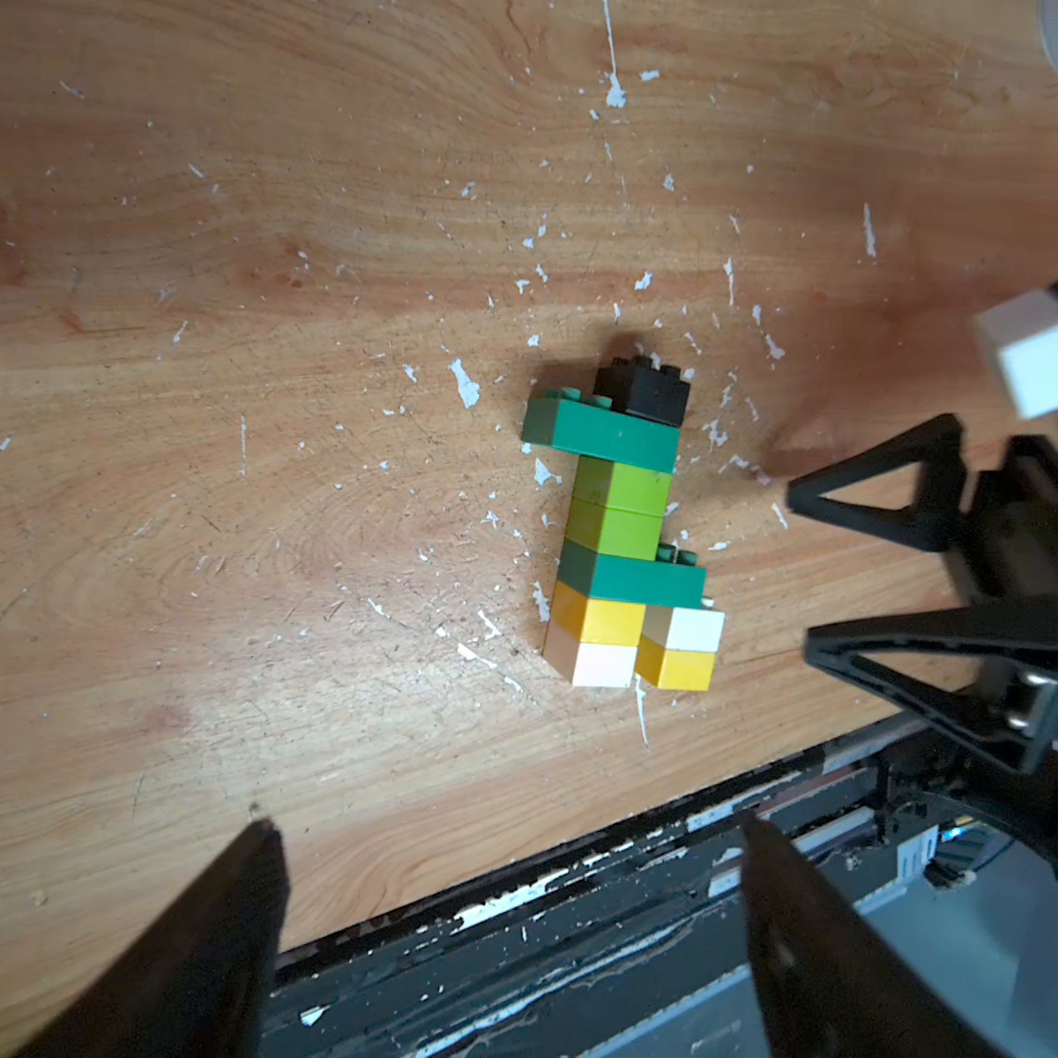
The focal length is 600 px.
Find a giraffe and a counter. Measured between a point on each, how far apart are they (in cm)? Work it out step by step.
Giraffe: at (621, 531), depth ~ 26.9 cm
Counter: at (104, 458), depth ~ 21.4 cm
Difference across the image ~ 19.9 cm
Depth difference = 26.9 - 21.4 = 5.5 cm
Distance = sqrt(difference across the image**2 + depth difference**2) = sqrt(19.9**2 + 5.5**2) = 20.6 cm
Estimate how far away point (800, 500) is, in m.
0.299
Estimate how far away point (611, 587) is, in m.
0.271
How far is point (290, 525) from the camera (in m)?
0.241
